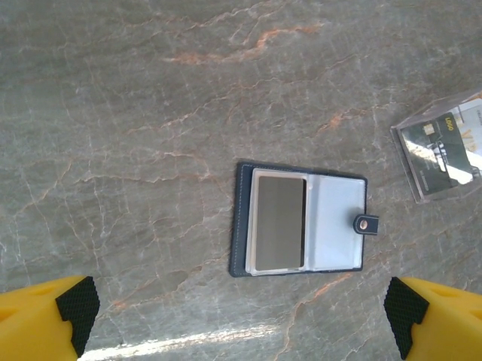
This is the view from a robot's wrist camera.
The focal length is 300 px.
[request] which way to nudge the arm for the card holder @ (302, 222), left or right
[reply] right
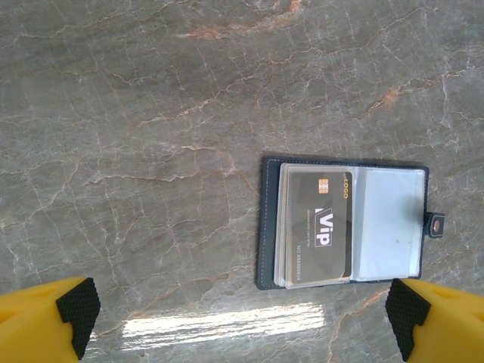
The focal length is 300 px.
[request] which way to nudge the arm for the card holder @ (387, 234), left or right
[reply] right
